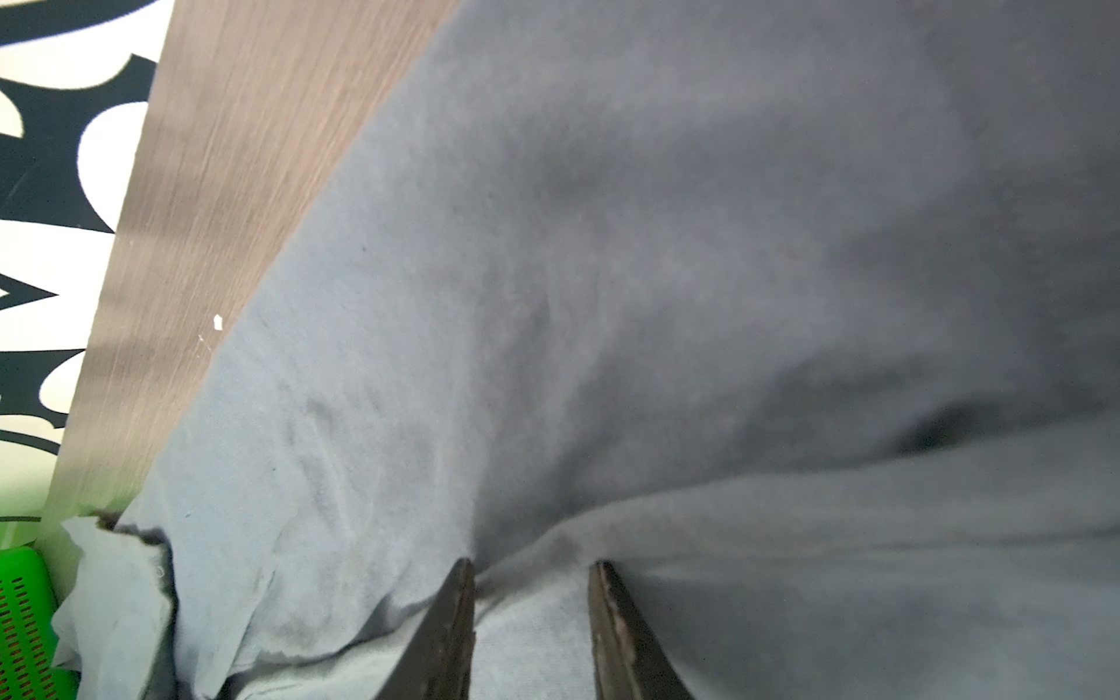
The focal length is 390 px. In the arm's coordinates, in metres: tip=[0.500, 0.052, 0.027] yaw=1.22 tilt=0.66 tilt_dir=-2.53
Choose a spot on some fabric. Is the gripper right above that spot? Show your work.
Fabric: at (686, 304)
Going straight down, the gripper lands at: (545, 563)
Gap right in the picture ≈ 0.032 m
Gap up in the picture ≈ 0.062 m
Picture right, in the arm's axes = (cos(yaw), sin(yaw)) = (cos(1.22), sin(1.22)) = (0.344, 0.939)
Picture up, in the arm's axes = (-sin(yaw), cos(yaw)) = (-0.939, 0.344)
Move = gap right × picture right + gap up × picture up = 0.032 × (0.344, 0.939) + 0.062 × (-0.939, 0.344) = (-0.047, 0.051) m
Goal = tip + move = (0.500, 0.052) + (-0.047, 0.051) = (0.453, 0.103) m
Length of the move = √((-0.047)² + 0.051²) = 0.069 m
Lined up (within 0.02 m)? 0.069 ≥ 0.02, so no
